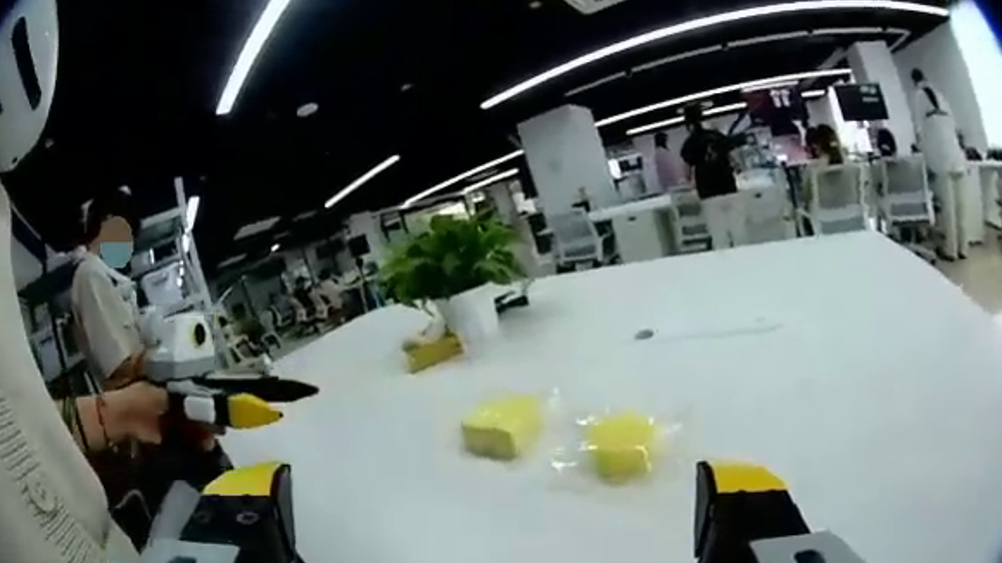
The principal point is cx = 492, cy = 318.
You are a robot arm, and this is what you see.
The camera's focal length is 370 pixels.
Q1. The camera defines the axes x right, y down, z forward. What's the position of the plant relative to it in mm?
A1. -103, -104, 800

